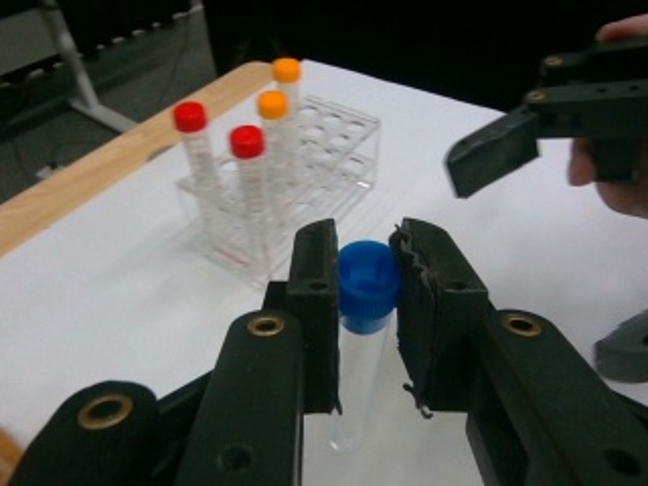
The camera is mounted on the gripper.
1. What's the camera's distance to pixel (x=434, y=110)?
Pixel (x=434, y=110) sits about 51.2cm away.
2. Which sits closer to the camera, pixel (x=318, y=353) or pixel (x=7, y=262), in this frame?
Pixel (x=318, y=353) is closest.
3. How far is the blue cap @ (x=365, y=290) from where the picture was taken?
Its depth is about 9.0cm.
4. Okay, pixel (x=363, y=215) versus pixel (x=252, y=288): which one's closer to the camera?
Pixel (x=252, y=288), it seems.
